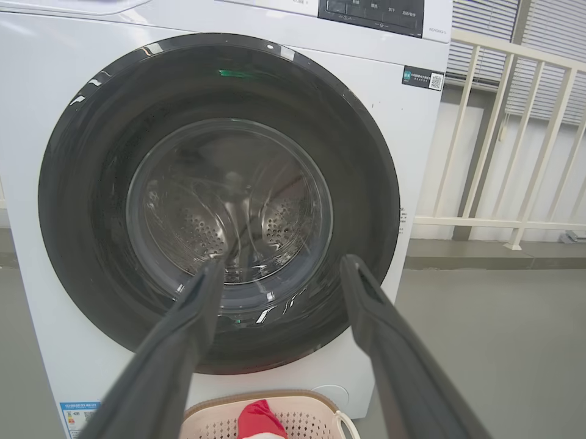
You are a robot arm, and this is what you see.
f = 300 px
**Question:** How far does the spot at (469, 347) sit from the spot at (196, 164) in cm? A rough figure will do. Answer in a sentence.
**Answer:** I'd say 108 cm.

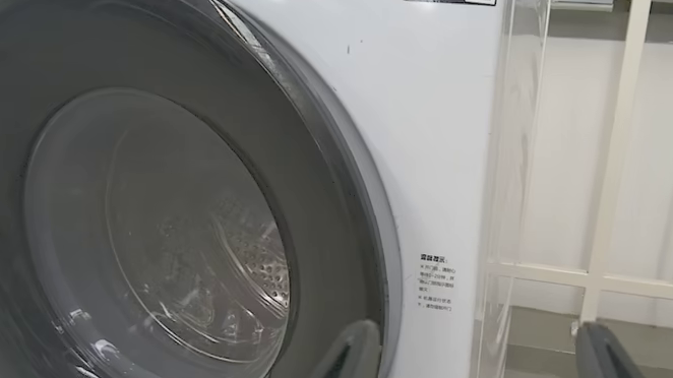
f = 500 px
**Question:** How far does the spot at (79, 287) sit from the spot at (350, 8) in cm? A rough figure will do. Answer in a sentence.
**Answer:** I'd say 41 cm.

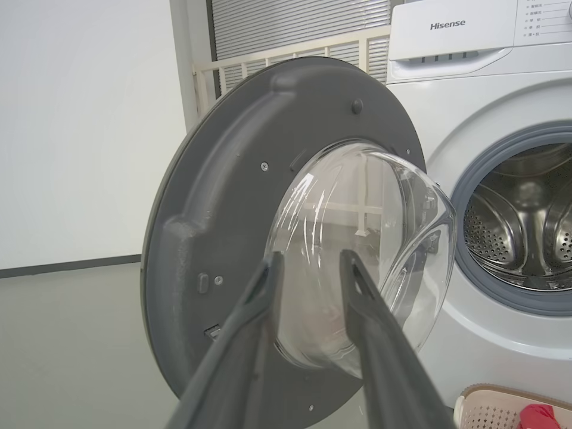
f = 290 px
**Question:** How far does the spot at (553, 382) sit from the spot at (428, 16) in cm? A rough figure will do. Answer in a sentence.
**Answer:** I'd say 72 cm.

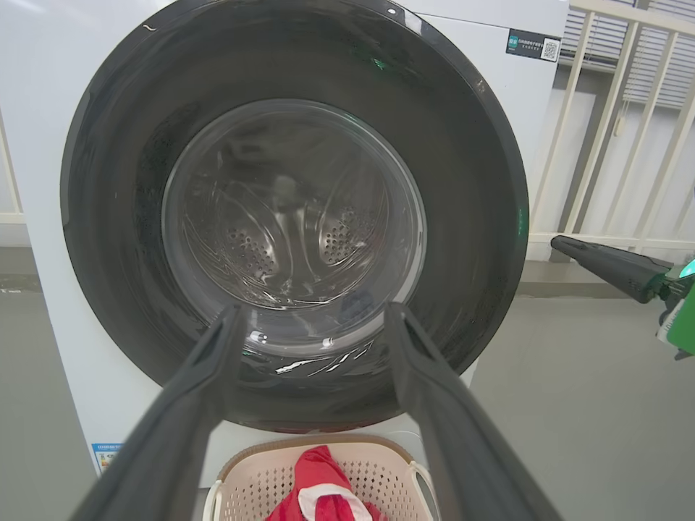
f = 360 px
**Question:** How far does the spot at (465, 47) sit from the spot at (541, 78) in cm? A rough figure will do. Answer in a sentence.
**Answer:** I'd say 9 cm.

